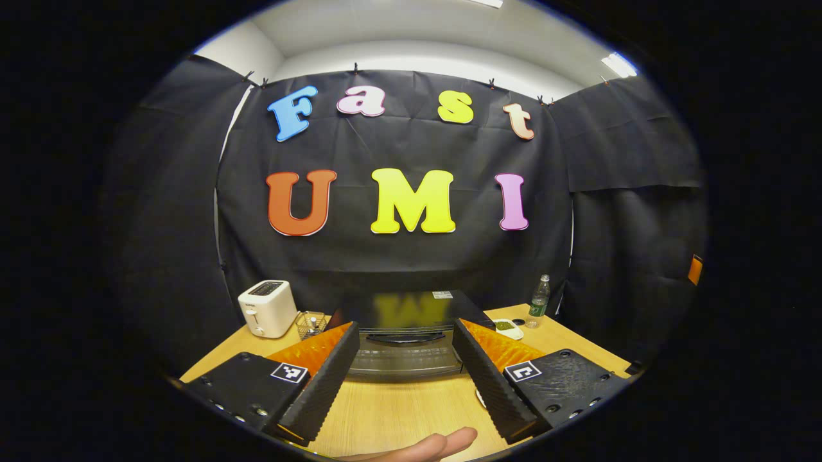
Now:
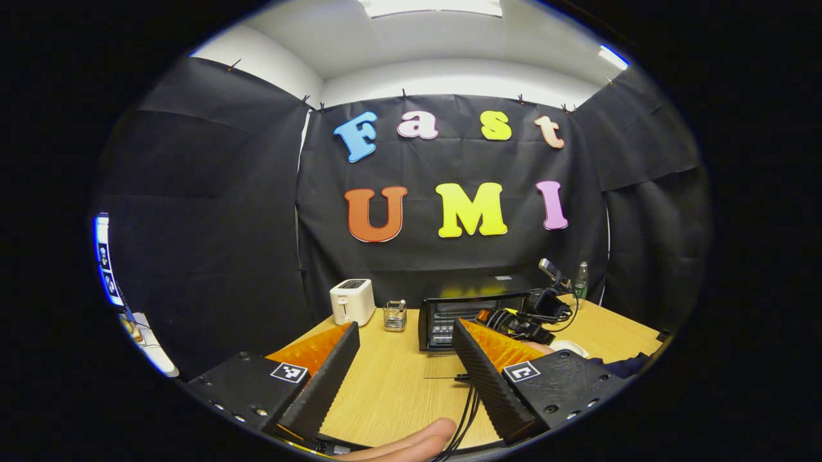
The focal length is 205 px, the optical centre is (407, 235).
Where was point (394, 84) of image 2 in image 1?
[354, 60]
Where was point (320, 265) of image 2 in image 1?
[240, 261]
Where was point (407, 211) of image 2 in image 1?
[335, 199]
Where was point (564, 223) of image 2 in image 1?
[523, 224]
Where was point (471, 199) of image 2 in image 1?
[414, 188]
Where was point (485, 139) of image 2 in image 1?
[440, 121]
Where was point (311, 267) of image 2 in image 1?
[232, 262]
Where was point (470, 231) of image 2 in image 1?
[410, 227]
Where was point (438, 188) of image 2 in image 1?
[375, 174]
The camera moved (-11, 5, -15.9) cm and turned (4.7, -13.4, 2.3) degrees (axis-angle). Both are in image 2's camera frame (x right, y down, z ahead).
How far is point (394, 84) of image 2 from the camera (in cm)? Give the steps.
Match in image 1: (354, 60)
Lens distortion: too large to triangulate
Depth by eye ≈ 117.9 cm
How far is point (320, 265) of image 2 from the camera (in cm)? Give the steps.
Match in image 1: (240, 261)
Lens distortion: too large to triangulate
Depth by eye ≈ 100.4 cm
